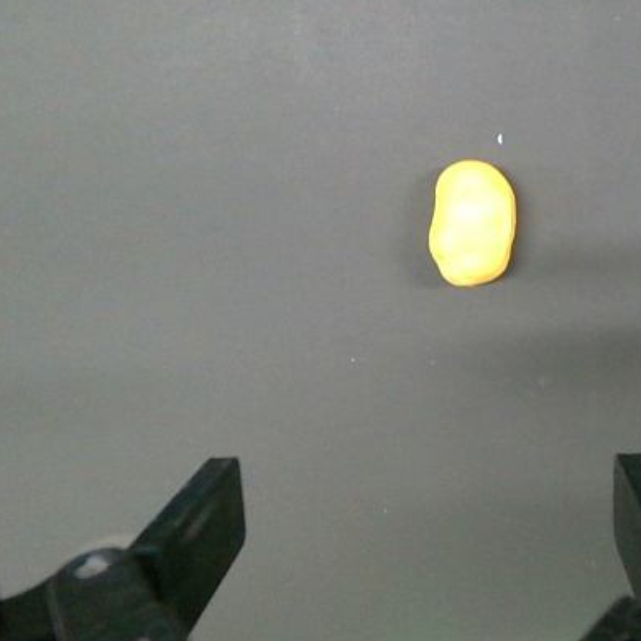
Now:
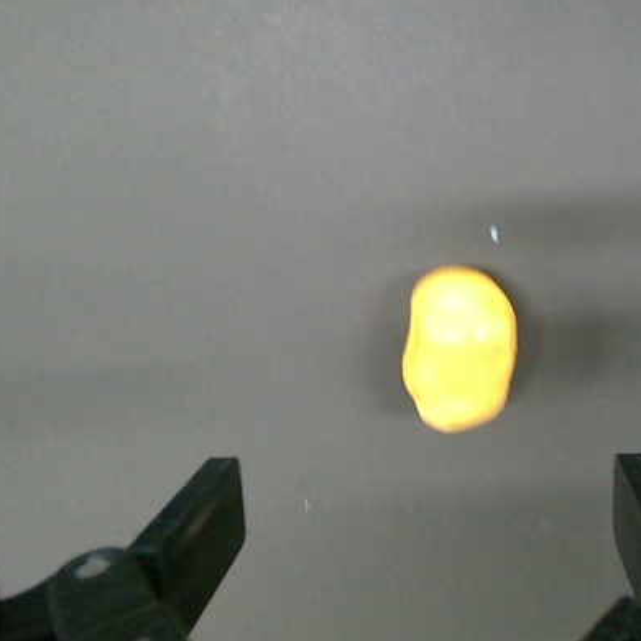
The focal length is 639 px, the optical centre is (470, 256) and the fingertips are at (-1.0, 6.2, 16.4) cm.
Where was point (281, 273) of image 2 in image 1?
[336, 168]
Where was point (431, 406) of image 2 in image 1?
[451, 264]
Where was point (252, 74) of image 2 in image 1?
[318, 15]
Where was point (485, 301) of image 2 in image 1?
[493, 183]
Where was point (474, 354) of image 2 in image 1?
[484, 223]
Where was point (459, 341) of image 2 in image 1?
[473, 214]
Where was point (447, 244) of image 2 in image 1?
[464, 144]
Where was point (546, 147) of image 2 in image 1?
[539, 70]
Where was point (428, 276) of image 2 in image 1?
[449, 167]
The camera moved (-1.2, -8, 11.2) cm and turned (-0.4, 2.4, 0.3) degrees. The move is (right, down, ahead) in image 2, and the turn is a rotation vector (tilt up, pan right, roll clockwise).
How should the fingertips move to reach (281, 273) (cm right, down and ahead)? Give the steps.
Match in image 1: (336, 168)
Lens distortion: small
Corrected for the turn = (336, 168) rotated by (0.4, -2.4, -0.3) degrees = (307, 163)
Disparity in y = 163 - 273 = -110 px
Pixels from centre = 163 - 256 = -93 px
Depth = (focal length · move down - pixels from centre · move ahead) / disparity = (639 · (-8) - (-93) · 11.2) / (-110) = (-5112 - (-1041.6)) / (-110) = -4070.4 / (-110) = 37.0 cm
Right of the camera = (x - centre x) · depth / focal length = (281 - 470) · 37.0 / 639 = -10.9 cm
Down from the camera = (y - centre y) · depth / focal length = (273 - 256) · 37.0 / 639 = 1.0 cm
From the fingertips = (right, down, depth) - fingertips = (-10.9, 1.0, 37.0) - (-1.0, 6.2, 16.4) = (-9.9, -5.2, 20.6) cm
Between the fingers? no
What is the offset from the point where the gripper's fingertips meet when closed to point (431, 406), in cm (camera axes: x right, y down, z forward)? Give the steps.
Match in image 1: (451, 264)
Lens distortion: small
Corrected for the turn = (451, 264) rotated by (0.4, -2.4, -0.3) degrees = (424, 260)
Disparity in y = 260 - 406 = -146 px
Pixels from centre = 260 - 256 = 4 px
Depth = (focal length · move down - pixels from centre · move ahead) / disparity = (639 · (-8) - 4 · 11.2) / (-146) = (-5112 - 44.8) / (-146) = -5156.8 / (-146) = 35.3 cm
Right of the camera = (x - centre x) · depth / focal length = (431 - 470) · 35.3 / 639 = -2.2 cm
Down from the camera = (y - centre y) · depth / focal length = (406 - 256) · 35.3 / 639 = 8.3 cm
From the fingertips = (right, down, depth) - fingertips = (-2.2, 8.3, 35.3) - (-1.0, 6.2, 16.4) = (-1.2, 2.1, 18.9) cm
Between the fingers? no
